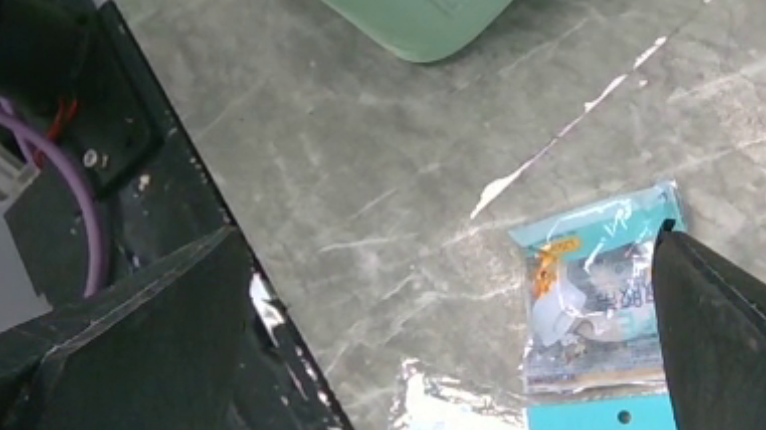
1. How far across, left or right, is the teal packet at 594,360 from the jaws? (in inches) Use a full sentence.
Lining my fingers up with the teal packet at 594,360 takes a sideways move of 2.0 in right.
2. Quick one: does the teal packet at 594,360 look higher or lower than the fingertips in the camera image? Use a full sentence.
The teal packet at 594,360 is lower in the camera image.
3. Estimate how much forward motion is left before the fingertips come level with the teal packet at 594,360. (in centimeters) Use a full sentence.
To be level with the teal packet at 594,360, the gripper must still advance 5.1 cm.
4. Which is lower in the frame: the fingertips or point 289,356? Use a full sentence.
Point 289,356 is lower in the frame.
